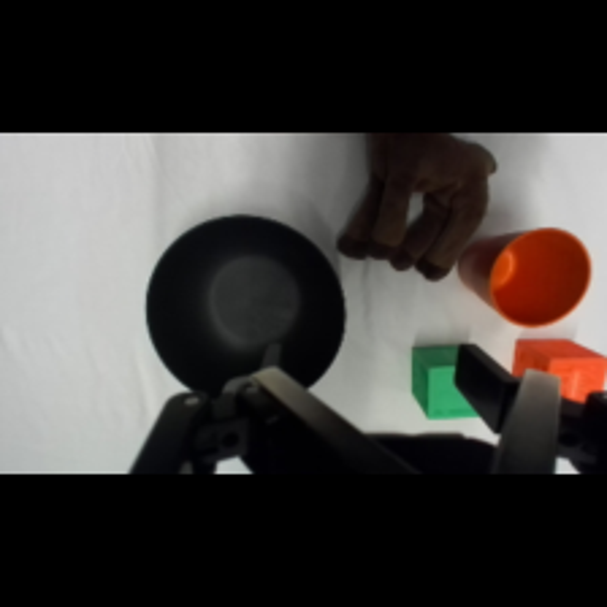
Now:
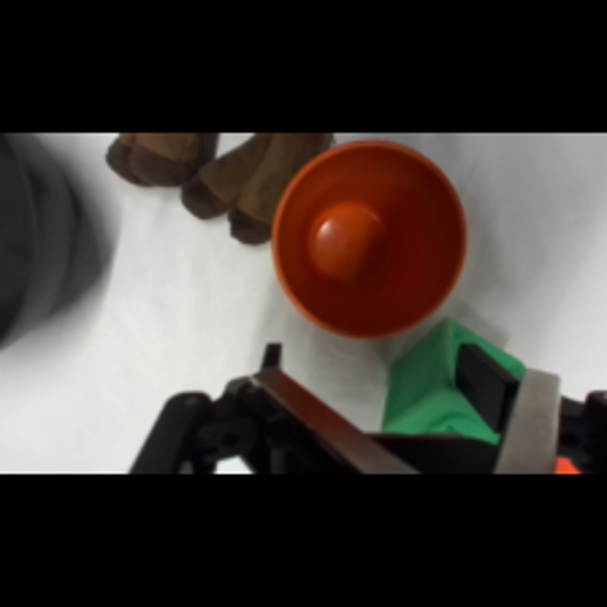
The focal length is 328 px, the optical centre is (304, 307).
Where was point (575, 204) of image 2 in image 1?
out of view
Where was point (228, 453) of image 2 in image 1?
on the gripper
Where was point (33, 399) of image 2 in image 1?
hidden
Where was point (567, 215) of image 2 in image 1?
out of view
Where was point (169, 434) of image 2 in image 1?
on the gripper
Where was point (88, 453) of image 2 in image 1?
hidden
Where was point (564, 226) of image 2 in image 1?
out of view
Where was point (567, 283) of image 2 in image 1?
out of view
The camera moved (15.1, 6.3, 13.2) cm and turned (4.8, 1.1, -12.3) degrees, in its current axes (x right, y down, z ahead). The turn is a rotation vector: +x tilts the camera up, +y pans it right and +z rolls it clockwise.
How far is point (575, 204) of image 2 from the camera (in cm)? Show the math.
Match in image 1: out of view, so can't triangulate
Depth ≈ 20.2 cm
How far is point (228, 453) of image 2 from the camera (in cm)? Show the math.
Match in image 1: it moves with the camera, so can't triangulate
Depth ≈ 10.2 cm
